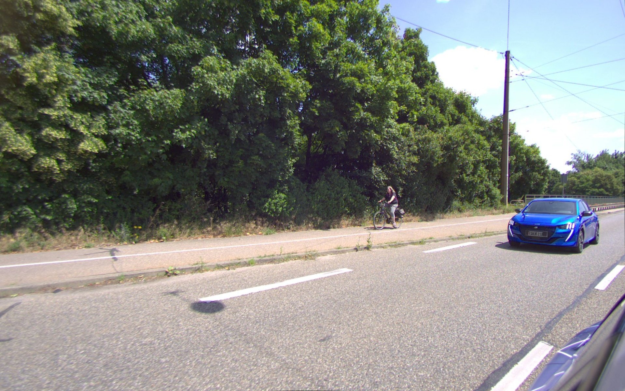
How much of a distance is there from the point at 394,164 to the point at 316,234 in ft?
19.9

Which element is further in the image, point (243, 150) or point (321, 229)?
point (321, 229)

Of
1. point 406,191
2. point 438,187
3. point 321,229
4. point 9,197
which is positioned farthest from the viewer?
point 438,187

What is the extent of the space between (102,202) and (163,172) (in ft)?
5.78

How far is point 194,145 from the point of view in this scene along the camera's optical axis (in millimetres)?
9476

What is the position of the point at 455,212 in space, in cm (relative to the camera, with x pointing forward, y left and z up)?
(1963, -894, -122)

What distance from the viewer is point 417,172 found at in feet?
54.3

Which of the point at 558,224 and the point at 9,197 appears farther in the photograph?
the point at 558,224

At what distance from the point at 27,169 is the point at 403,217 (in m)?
13.9

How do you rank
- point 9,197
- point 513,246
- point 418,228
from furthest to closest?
point 418,228
point 513,246
point 9,197

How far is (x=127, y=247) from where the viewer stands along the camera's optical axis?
8.17 metres

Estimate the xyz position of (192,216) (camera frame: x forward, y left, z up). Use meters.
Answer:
(10.44, 3.75, -0.77)

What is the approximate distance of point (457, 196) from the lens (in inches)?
778

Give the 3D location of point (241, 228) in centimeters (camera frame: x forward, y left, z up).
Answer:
(1073, 221, -118)

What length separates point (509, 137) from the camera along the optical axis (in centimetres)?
2890

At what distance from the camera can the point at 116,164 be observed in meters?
9.15

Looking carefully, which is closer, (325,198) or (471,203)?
(325,198)

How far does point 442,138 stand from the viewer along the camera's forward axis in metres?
17.4

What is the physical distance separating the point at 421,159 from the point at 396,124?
2.32 metres

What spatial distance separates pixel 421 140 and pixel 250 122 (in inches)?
389

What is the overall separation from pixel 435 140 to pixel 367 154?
3528mm

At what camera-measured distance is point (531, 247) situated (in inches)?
371

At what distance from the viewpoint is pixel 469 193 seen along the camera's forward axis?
21.1m
